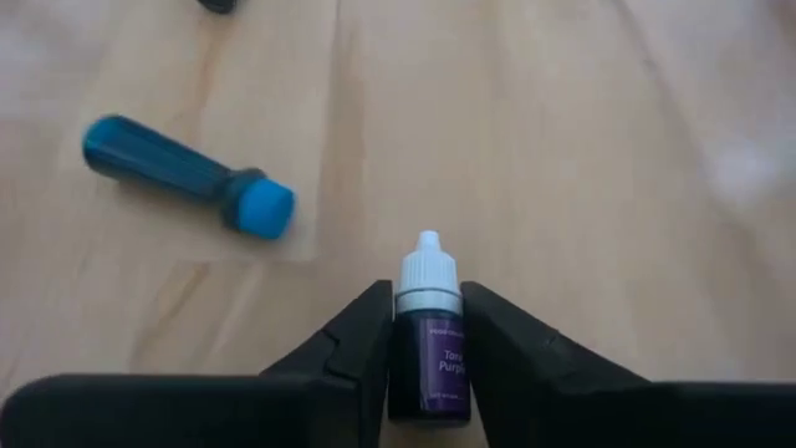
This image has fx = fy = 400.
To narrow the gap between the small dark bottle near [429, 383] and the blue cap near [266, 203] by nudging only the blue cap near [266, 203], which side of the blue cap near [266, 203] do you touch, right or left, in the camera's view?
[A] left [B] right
[A]
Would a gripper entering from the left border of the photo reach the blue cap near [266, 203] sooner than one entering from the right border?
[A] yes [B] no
[A]
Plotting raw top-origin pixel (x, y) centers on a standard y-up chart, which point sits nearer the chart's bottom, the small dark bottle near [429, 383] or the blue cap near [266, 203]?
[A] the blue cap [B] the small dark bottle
[A]
